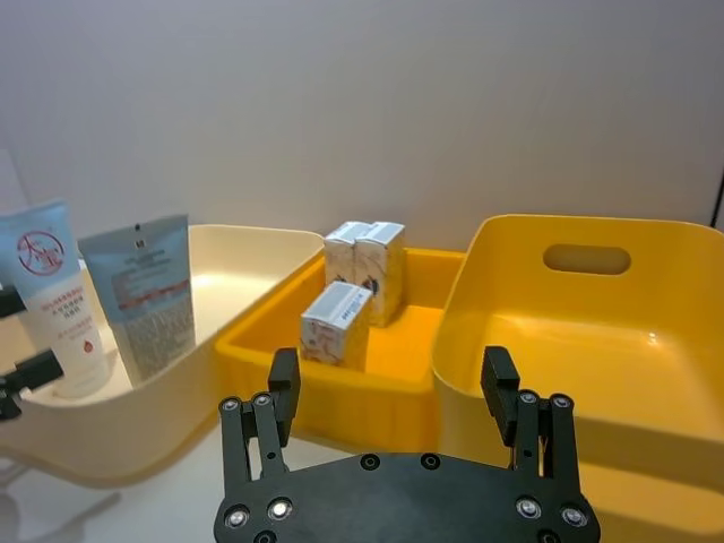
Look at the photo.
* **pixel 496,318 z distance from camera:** 48.6 cm
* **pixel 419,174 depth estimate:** 48.5 cm
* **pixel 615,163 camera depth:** 40.8 cm
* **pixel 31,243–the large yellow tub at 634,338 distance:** 56.3 cm
